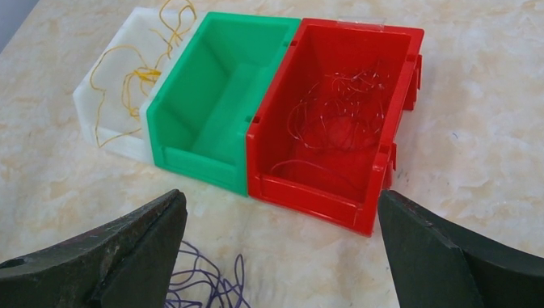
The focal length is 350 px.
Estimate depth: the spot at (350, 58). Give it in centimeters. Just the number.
35.3
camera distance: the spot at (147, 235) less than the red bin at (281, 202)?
Yes.
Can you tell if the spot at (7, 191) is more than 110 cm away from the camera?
No.
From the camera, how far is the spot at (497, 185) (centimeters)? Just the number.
29.2
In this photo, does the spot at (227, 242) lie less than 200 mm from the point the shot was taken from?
No.
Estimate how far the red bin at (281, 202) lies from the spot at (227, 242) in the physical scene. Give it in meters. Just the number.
0.080
